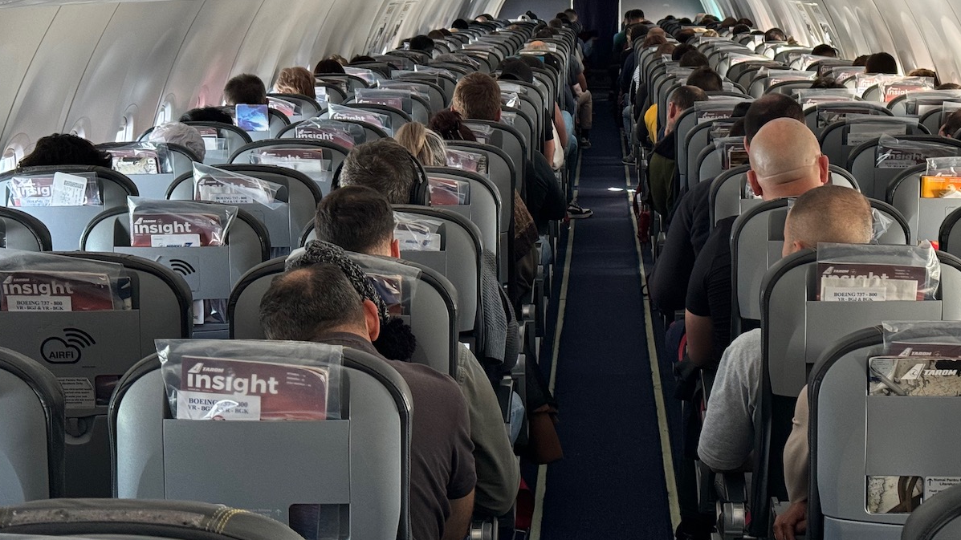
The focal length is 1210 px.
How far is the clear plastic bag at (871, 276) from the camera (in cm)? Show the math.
Edges: (817, 272), (939, 272)
Real size: about 36.7 cm
Size in pixels = 939 - 817 = 122 px
Distance = focal length * real size / size in pixels = 1210 * 36.7 / 122 = 364.0 cm
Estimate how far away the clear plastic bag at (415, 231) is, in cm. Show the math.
Edges: (394, 234), (441, 234)
Real size: about 18.2 cm
Size in pixels = 441 - 394 = 47 px
Distance = focal length * real size / size in pixels = 1210 * 18.2 / 47 = 468.6 cm
